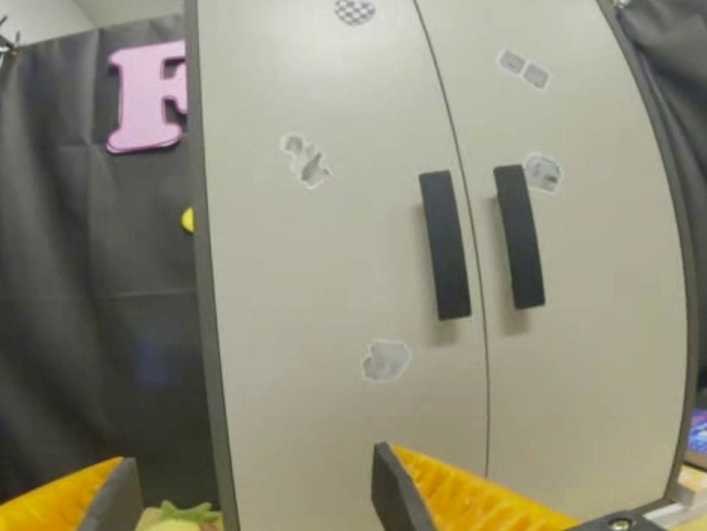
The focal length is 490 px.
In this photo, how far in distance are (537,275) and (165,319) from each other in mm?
809

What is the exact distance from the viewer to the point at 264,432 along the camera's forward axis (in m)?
0.462

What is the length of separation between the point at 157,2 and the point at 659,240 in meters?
2.849

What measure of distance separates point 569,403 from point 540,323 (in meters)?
0.112

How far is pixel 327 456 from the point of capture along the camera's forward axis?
1.520ft

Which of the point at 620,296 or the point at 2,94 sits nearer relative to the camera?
the point at 620,296

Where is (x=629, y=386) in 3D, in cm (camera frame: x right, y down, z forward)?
(33.1, 16.4, 48.6)

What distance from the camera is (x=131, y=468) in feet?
0.460

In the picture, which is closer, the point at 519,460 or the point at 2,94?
the point at 519,460

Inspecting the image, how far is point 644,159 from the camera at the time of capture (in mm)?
498

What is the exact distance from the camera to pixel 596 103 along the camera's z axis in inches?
19.74

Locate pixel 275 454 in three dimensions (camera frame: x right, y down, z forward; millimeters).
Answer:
(-71, 224, 461)

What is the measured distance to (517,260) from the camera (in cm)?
43.9

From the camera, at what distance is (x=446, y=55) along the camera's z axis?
497 mm

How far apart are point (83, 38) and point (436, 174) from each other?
1.168m

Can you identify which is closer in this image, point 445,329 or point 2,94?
point 445,329

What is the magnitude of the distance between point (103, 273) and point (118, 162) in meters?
0.303

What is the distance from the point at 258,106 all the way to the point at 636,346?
0.528 metres

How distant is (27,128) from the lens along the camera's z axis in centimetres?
96.1

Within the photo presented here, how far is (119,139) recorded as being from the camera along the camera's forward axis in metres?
1.018

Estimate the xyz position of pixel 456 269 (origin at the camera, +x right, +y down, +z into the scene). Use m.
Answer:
(0.094, 0.005, 0.434)
